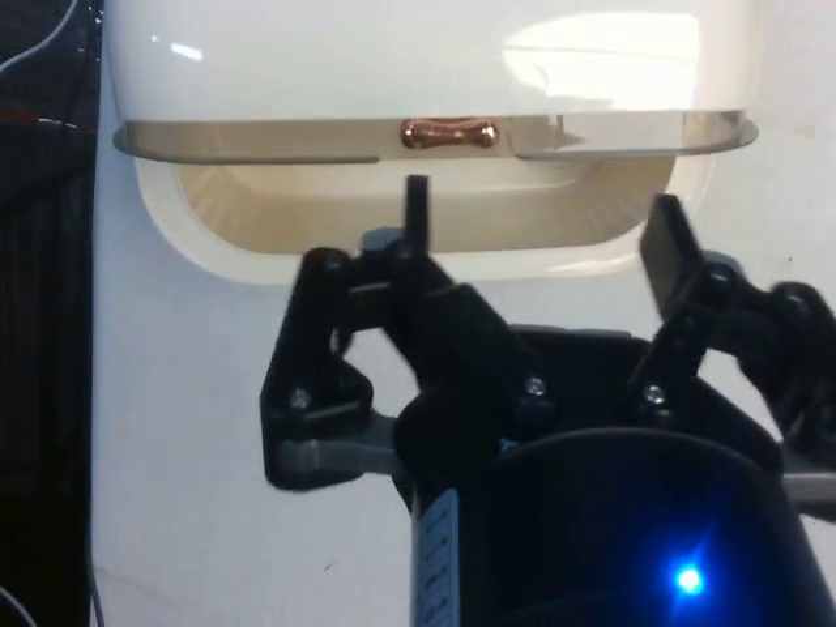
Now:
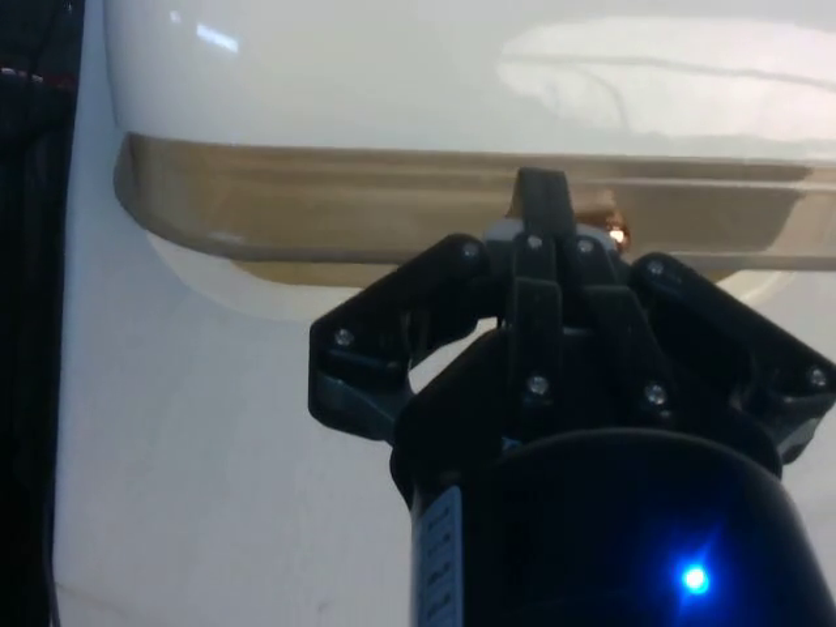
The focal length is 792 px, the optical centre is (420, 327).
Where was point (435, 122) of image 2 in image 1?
[345, 101]
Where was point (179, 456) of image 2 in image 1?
[196, 429]
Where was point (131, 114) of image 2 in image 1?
[127, 108]
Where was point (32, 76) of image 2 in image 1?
[66, 124]
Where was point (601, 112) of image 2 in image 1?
[464, 88]
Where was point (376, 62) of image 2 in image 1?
[298, 59]
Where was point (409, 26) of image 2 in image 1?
[319, 33]
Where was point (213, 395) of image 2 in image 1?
[222, 372]
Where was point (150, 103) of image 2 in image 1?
[143, 100]
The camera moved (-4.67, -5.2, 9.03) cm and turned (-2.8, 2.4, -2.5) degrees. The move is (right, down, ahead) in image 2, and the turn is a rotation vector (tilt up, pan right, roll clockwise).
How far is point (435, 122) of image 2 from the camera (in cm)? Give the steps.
In image 1: (345, 101)
Lens distortion: small
Corrected for the turn = (345, 101) rotated by (2.8, -2.4, 2.5) degrees = (321, 53)
Parallax in x = 321 - 435 = -114 px
Pixels from centre = 321 - 420 = -99 px
Depth = (focal length * move right - pixels from centre * move ahead) / parallax = (792 * (-4.67) - (-99) * 9.03) / (-114) = (-3698.64 - (-893.97)) / (-114) = -2804.67 / (-114) = 24.6 cm
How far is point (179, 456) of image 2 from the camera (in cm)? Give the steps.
In image 1: (196, 429)
Lens distortion: small
Corrected for the turn = (196, 429) rotated by (2.8, -2.4, 2.5) degrees = (157, 380)
Parallax in y = 380 - 456 = -76 px
Pixels from centre = 380 - 327 = 53 px
Depth = (focal length * move down - pixels from centre * move ahead) / parallax = (792 * (-5.2) - 53 * 9.03) / (-76) = (-4118.4 - 478.59) / (-76) = -4596.99 / (-76) = 60.5 cm
